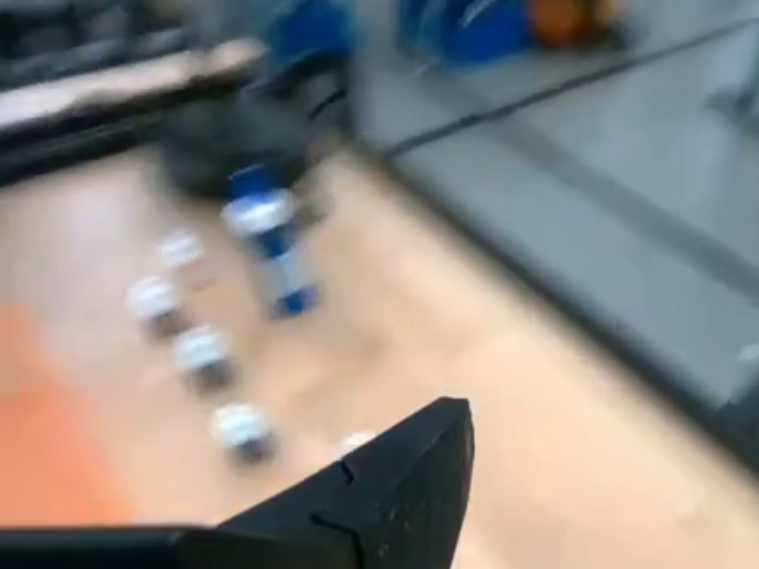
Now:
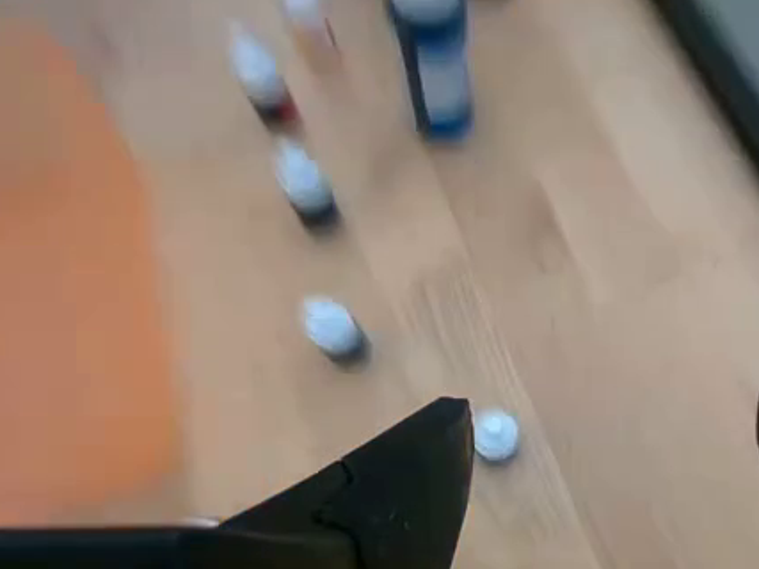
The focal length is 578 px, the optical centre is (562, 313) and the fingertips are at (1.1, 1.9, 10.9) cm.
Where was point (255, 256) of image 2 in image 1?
[173, 412]
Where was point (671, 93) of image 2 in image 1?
[450, 253]
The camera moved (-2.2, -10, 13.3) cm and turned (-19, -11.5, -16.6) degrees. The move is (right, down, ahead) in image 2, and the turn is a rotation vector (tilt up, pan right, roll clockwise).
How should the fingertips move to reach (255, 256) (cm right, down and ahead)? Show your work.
In image 1: (173, 412)
Lens distortion: small
With the camera's turn undone = (173, 412) rotated by (19, 11.5, 16.6) degrees = (331, 129)
Shift in y = 129 - 256 = -127 px
Pixels from centre = 129 - 313 = -184 px
Depth = (focal length * move down - pixels from centre * move ahead) / shift = (578 * (-10) - (-184) * 13.3) / (-127) = (-5780 - (-2447.2)) / (-127) = -3332.8 / (-127) = 26.2 cm
Right of the camera ~ -14.1 cm
Down from the camera ~ -2.6 cm
From the fingertips = (right, down, depth) - fingertips = (-14.1, -2.6, 26.2) - (1.1, 1.9, 10.9) = (-15.2, -4.5, 15.3) cm
Is that point where the fingertips would close? no
